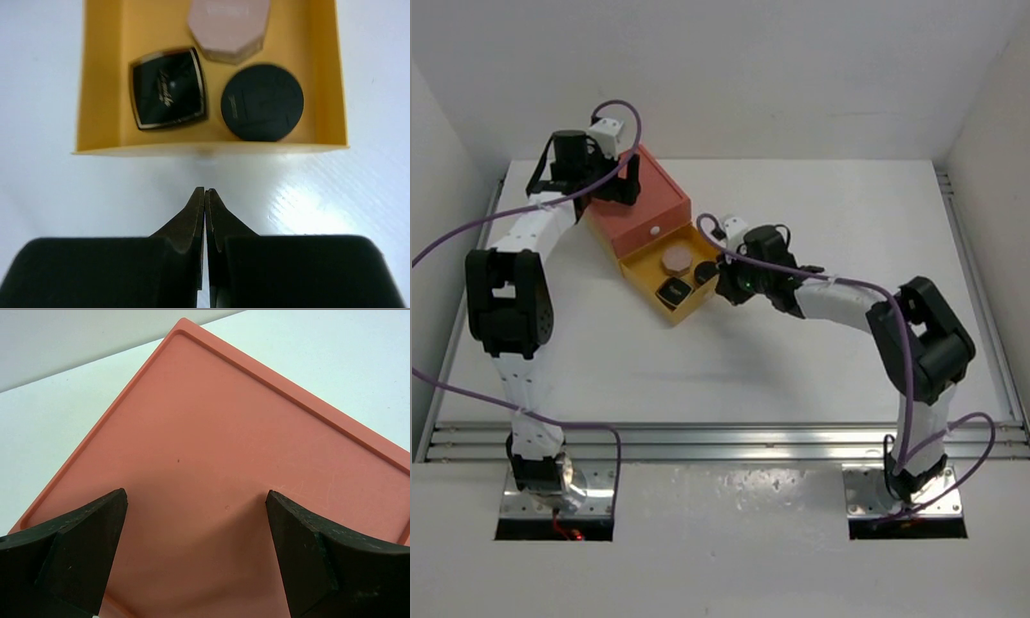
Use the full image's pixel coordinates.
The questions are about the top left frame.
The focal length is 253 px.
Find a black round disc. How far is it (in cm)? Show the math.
Position in the image: (262, 101)
Edges: (221, 102), (303, 102)
Apparent size = 303 − 221 = 82 px
Physical size ≈ 6.0 cm
Depth = focal length × physical size ÷ apparent size = 253 × 6.0 ÷ 82 = 18.5 cm
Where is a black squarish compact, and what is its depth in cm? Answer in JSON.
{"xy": [168, 87], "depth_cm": 21.1}
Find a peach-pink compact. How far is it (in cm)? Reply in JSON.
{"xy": [230, 29], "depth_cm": 19.8}
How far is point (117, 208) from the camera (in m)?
0.230
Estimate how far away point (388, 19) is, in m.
0.203
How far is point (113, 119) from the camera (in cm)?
22.4
